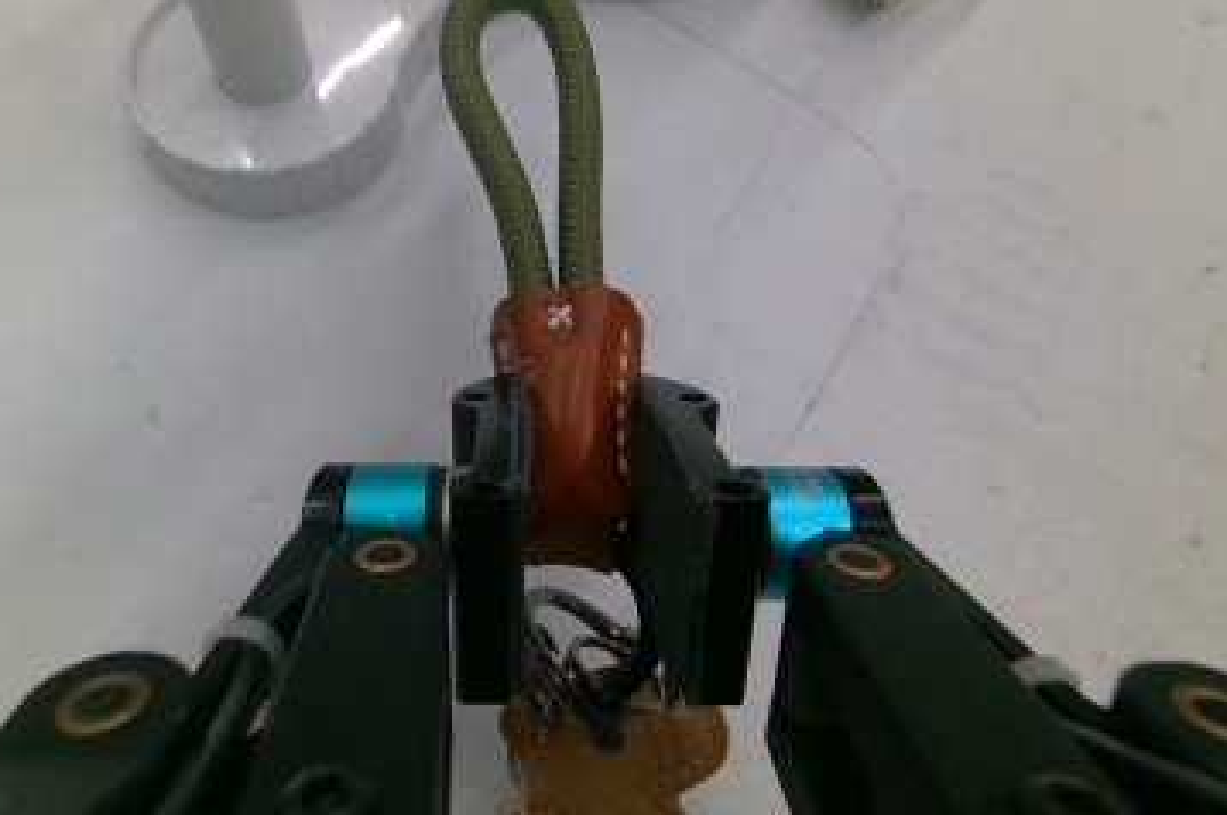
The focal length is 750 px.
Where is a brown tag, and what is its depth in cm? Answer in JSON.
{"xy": [632, 782], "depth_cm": 9.5}
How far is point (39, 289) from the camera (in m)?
0.154
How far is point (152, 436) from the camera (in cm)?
14.6
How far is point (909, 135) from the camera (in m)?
0.184
